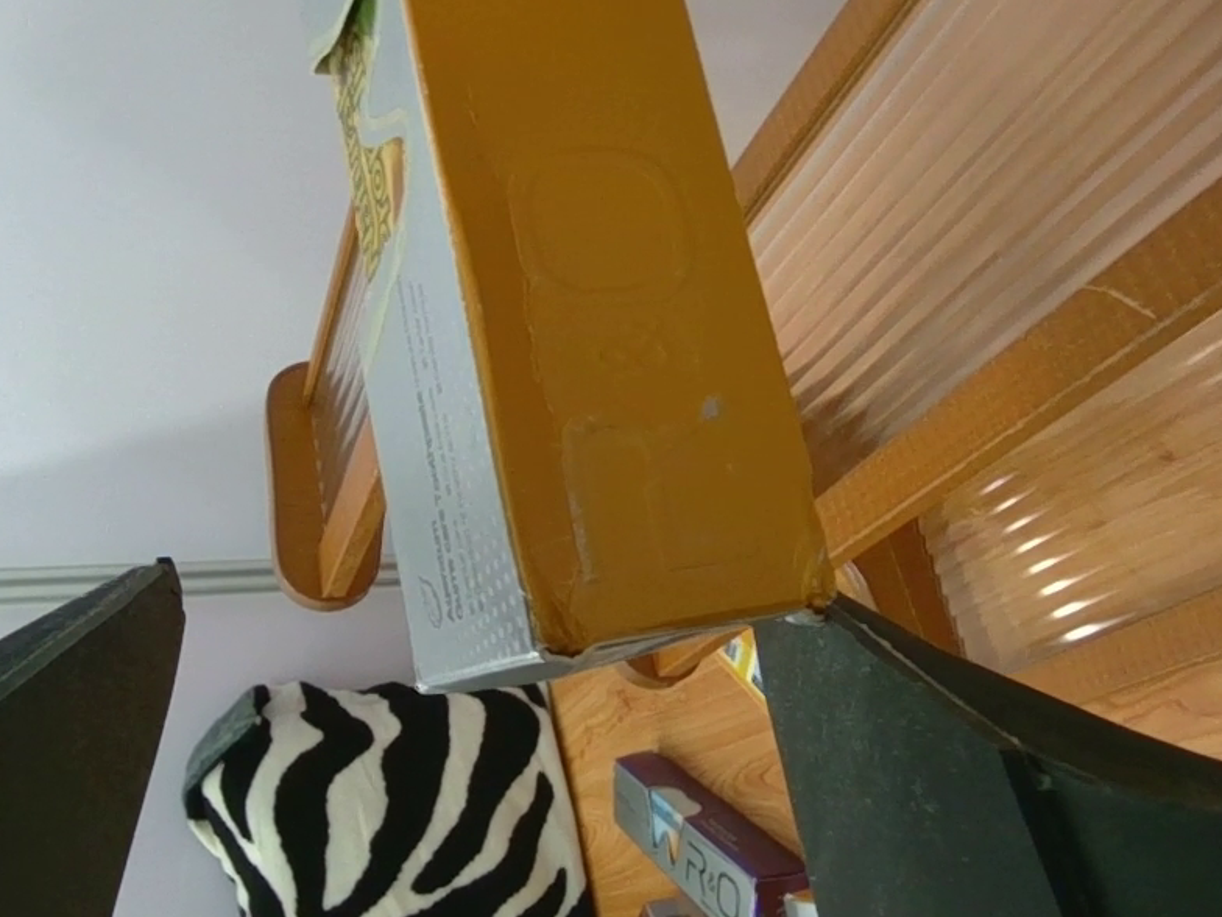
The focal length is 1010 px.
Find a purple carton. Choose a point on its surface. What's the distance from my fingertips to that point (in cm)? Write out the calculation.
Where the fingertips would meet: pixel (463, 574), depth: about 14.9 cm
Purple carton: pixel (733, 869), depth: about 58.4 cm
Ahead = object depth - fingertip depth = 58.4 - 14.9 = 43.5 cm
Right of the fingertips: about 15.5 cm
Down from the fingertips: about 22.3 cm
Straight-line distance = sqrt(ahead^2 + right^2 + down^2) = sqrt(43.5^2 + 15.5^2 + 22.3^2) = 51.3 cm
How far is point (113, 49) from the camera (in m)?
0.46
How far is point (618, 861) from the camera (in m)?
0.83
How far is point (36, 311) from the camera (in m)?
0.64
